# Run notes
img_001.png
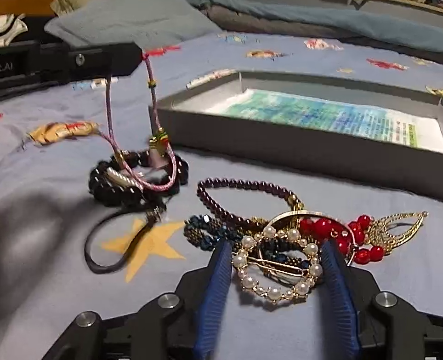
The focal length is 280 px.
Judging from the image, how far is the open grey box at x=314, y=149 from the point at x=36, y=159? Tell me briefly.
Best guess: 278 millimeters.
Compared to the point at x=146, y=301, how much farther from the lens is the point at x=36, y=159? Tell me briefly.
Roughly 137 millimeters farther from the camera.
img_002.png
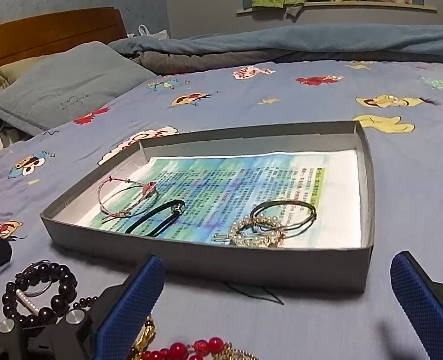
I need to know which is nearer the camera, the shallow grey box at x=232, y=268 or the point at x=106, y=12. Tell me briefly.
It's the shallow grey box at x=232, y=268.
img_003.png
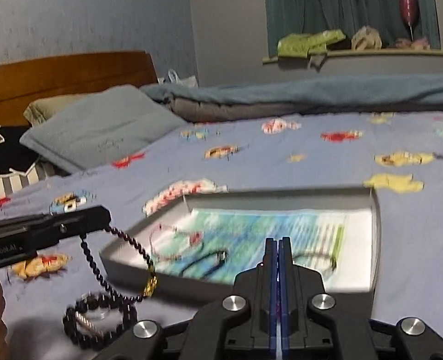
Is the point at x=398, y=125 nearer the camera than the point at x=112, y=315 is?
no
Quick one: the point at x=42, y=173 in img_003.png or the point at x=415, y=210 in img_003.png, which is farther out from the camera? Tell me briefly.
Probably the point at x=42, y=173 in img_003.png.
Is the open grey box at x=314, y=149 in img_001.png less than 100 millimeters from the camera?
no
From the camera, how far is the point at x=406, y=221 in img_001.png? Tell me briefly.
Estimated at 140 millimeters.
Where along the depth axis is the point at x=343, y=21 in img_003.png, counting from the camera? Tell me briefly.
Looks like 2300 millimeters.
